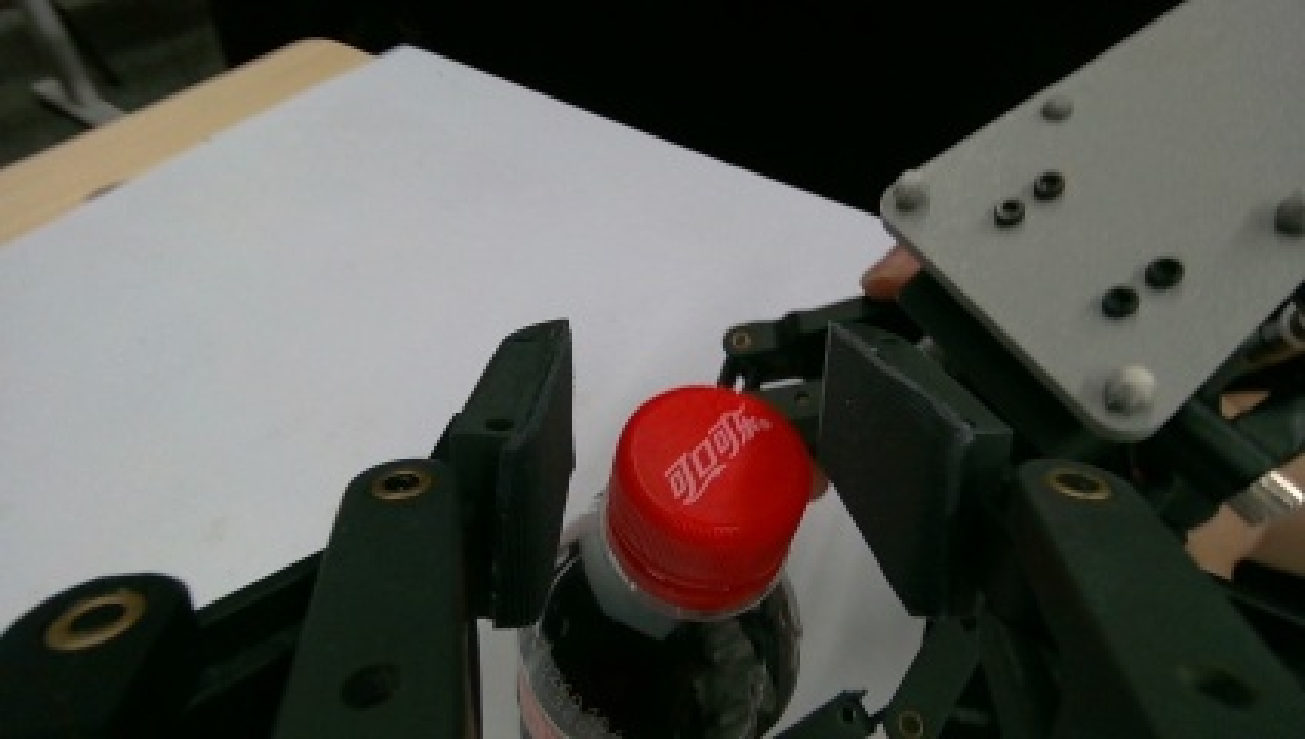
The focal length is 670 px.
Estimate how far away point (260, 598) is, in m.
0.070
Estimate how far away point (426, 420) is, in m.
0.319
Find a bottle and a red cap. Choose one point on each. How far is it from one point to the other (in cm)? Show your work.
Bottle: pixel (660, 645), depth ≈ 12.7 cm
Red cap: pixel (709, 494), depth ≈ 10.7 cm
Difference in the image plane ≈ 3.3 cm
Depth difference = 12.7 − 10.7 = 2.0 cm
Distance = √(difference in the image plane² + depth difference²) = √(3.3² + 2.0²) = 3.9 cm
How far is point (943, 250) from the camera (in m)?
0.110
